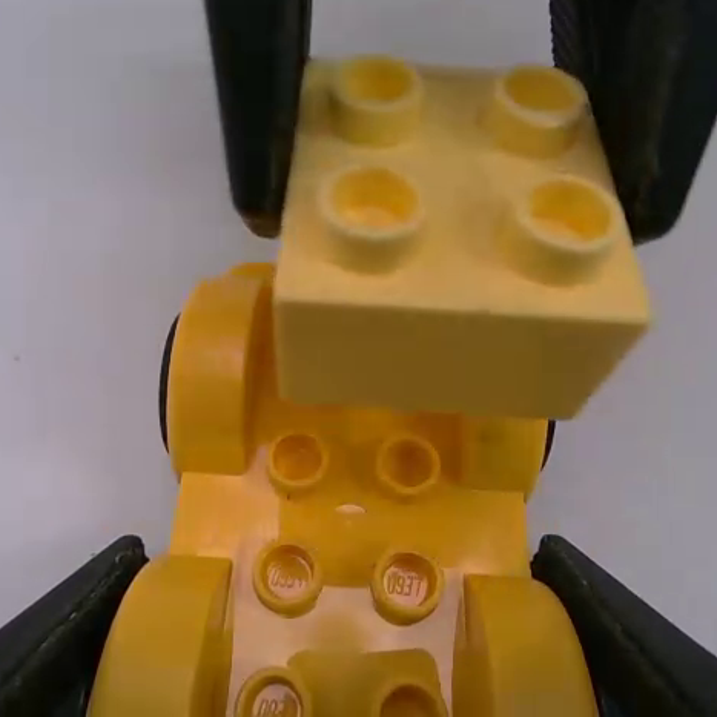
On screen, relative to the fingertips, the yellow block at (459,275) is higher.
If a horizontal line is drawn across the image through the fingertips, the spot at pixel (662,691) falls below it.
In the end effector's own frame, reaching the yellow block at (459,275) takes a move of 1.1 cm right, 5.5 cm up and 1.9 cm back.
